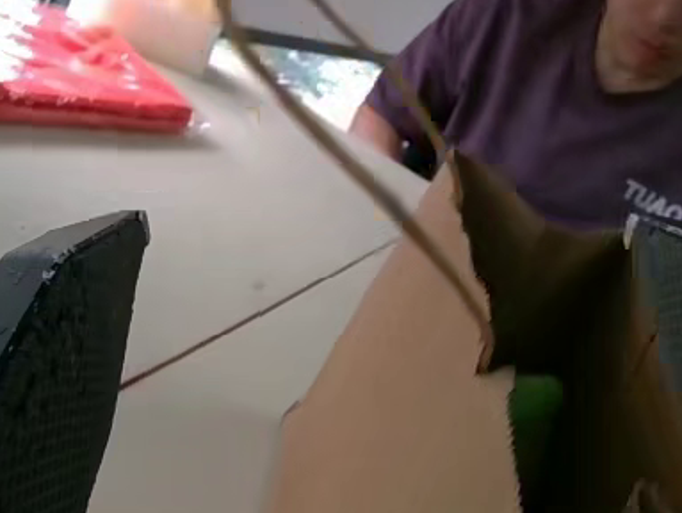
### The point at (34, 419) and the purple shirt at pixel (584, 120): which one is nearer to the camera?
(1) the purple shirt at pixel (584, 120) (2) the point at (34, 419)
2

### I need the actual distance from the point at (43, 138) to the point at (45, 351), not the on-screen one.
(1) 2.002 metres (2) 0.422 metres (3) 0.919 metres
2

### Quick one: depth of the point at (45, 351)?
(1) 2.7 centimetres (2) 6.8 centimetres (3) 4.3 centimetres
2

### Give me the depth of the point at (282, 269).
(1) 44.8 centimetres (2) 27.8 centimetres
1

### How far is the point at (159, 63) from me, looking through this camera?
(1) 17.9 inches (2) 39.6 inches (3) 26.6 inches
3

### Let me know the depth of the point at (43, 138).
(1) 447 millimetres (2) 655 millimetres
1

